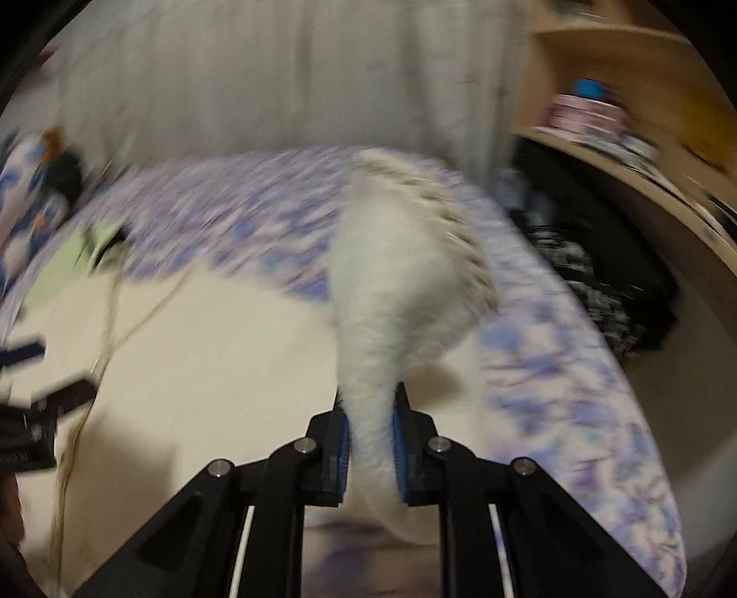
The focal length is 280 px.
In this image, the depth of the surface at (542, 216) is roughly 798 mm.
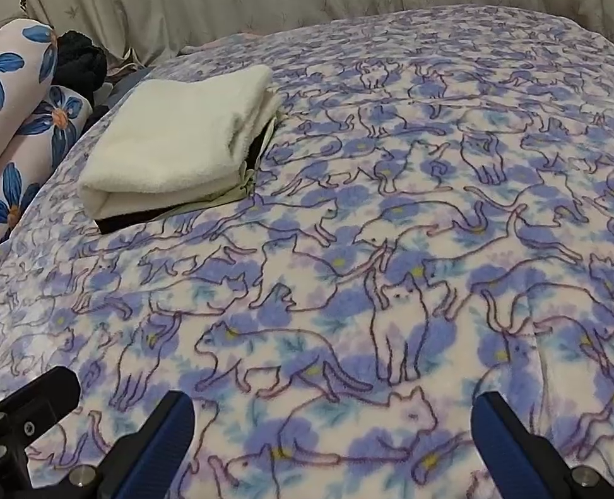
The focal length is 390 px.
In this image, the depth of the surface at (23, 311) is roughly 453 mm.
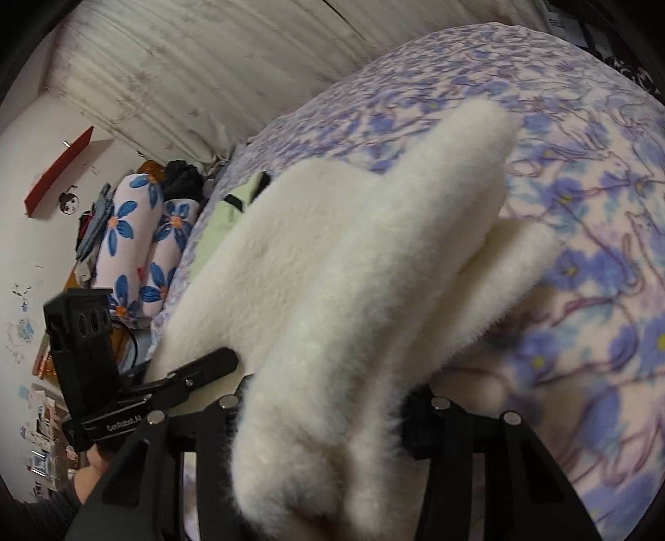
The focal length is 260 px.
In this image, the depth of the surface at (270, 167) is roughly 654 mm.
